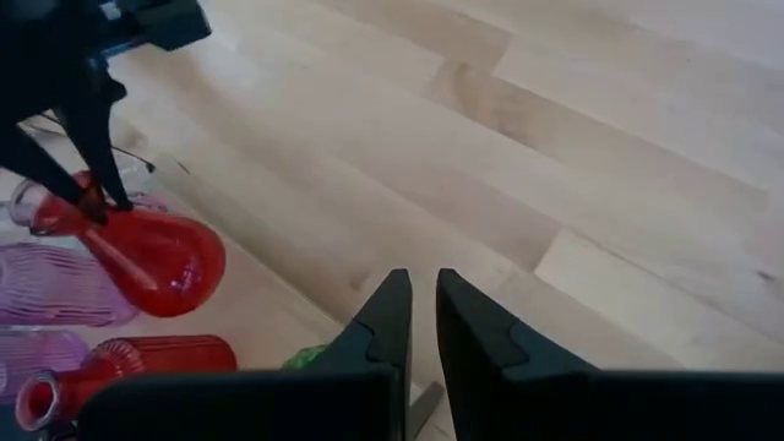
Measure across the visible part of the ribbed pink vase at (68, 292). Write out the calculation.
Real size ≈ 6.0 cm
Edges: (68, 323), (69, 248)
Size in the image = √((69 − 68)² + (323 − 248)²) = 75 px
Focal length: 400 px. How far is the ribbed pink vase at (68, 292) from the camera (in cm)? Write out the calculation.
Depth = focal length × real size / size in the image = 400 × 6.0 / 75 = 32.0 cm
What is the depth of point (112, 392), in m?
0.035
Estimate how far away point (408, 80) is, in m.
0.391
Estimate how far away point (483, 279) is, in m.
0.326
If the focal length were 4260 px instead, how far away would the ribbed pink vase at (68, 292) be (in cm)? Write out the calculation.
Depth = focal length × real size / size in the image = 4260 × 6.0 / 75 = 340.8 cm
